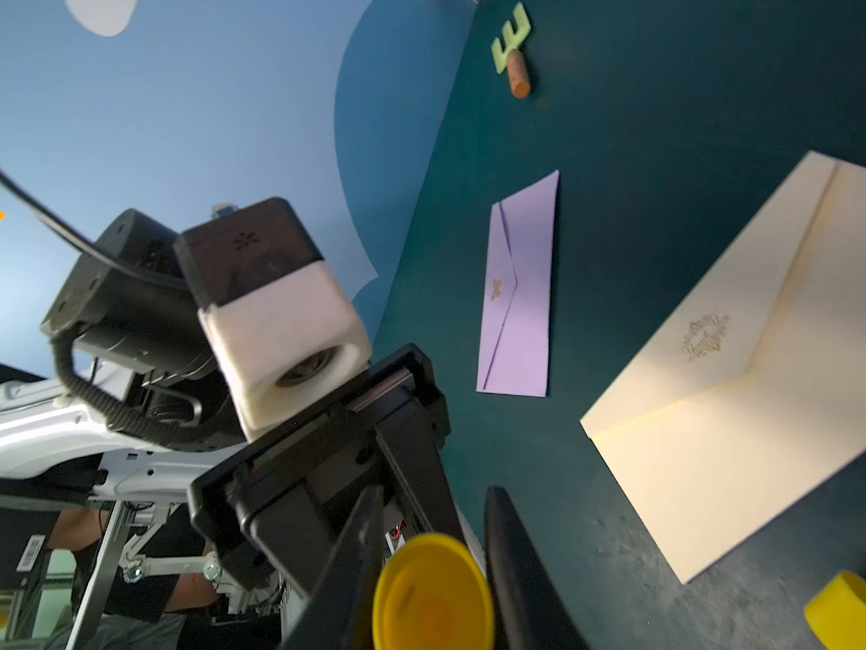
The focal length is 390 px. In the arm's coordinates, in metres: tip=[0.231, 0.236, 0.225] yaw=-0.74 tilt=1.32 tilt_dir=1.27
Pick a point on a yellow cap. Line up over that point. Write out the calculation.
Yellow cap: pixel (862, 627)
Going straight down, the gripper lands at: (826, 550)
Offset right in the image ≈ 0.007 m
Offset up in the image ≈ -0.025 m
Image right, in the arm's axes = (cos(yaw), sin(yaw)) = (cos(-0.74), sin(-0.74)) = (0.738, -0.674)
Image up, in the arm's axes = (-sin(yaw), cos(yaw)) = (0.674, 0.738)
Move = offset right × image right + offset up × image up = 0.007 × (0.738, -0.674) + (-0.025) × (0.674, 0.738) = (-0.012, -0.023) m
New position = tip + move = (0.231, 0.236) + (-0.012, -0.023) = (0.219, 0.213) m
Length of the move = √((-0.012)² + (-0.023)²) = 0.026 m
Lined up already (within 0.02 m)? 0.026 ≥ 0.02, so no
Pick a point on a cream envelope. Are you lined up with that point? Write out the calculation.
Cream envelope: pixel (823, 331)
Going straight down, the gripper lands at: (826, 550)
Offset right in the image ≈ 0.042 m
Offset up in the image ≈ 0.089 m
Image right, in the arm's axes = (cos(yaw), sin(yaw)) = (cos(-0.74), sin(-0.74)) = (0.738, -0.674)
Image up, in the arm's axes = (-sin(yaw), cos(yaw)) = (0.674, 0.738)
Move = offset right × image right + offset up × image up = 0.042 × (0.738, -0.674) + 0.089 × (0.674, 0.738) = (0.091, 0.037) m
New position = tip + move = (0.231, 0.236) + (0.091, 0.037) = (0.322, 0.273) m
Length of the move = √(0.091² + 0.037²) = 0.098 m
Lined up (within 0.02 m)? 0.098 ≥ 0.02, so no
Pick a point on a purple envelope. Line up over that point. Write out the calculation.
Purple envelope: pixel (513, 363)
Going straight down, the gripper lands at: (826, 550)
Offset right in the image ≈ -0.185 m
Offset up in the image ≈ 0.164 m
Image right, in the arm's axes = (cos(yaw), sin(yaw)) = (cos(-0.74), sin(-0.74)) = (0.738, -0.674)
Image up, in the arm's axes = (-sin(yaw), cos(yaw)) = (0.674, 0.738)
Move = offset right × image right + offset up × image up = -0.185 × (0.738, -0.674) + 0.164 × (0.674, 0.738) = (-0.026, 0.246) m
New position = tip + move = (0.231, 0.236) + (-0.026, 0.246) = (0.205, 0.482) m
Length of the move = √((-0.026)² + 0.246²) = 0.247 m
Lined up already (within 0.02 m)? 0.247 ≥ 0.02, so no
